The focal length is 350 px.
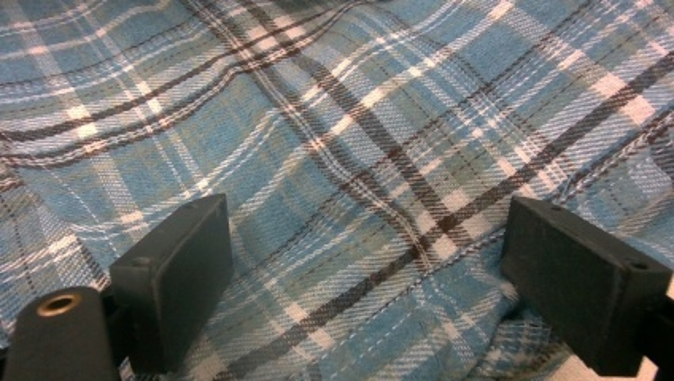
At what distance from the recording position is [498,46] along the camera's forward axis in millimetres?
107

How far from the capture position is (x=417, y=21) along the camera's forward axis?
0.113 metres

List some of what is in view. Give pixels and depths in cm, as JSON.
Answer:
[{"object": "plaid cloth", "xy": [334, 135], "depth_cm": 10.6}]

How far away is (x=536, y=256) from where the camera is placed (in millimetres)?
74

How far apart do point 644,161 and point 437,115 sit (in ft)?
0.189

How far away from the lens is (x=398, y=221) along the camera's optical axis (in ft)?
0.325

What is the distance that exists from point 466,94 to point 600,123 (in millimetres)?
38

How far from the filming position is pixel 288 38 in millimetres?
124

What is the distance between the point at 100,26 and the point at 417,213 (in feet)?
0.480

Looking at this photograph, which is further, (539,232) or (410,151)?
(410,151)

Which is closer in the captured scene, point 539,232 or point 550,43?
point 539,232

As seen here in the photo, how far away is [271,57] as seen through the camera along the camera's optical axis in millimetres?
122

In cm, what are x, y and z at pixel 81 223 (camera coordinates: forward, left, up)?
(10.7, 7.9, -1.0)

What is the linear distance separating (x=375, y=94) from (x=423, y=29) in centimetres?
2.8

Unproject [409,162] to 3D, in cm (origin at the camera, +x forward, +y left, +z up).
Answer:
(10.2, -2.2, 0.8)

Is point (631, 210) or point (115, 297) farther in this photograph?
point (631, 210)

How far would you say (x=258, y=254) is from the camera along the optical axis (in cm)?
9.9

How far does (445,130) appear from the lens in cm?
10.4
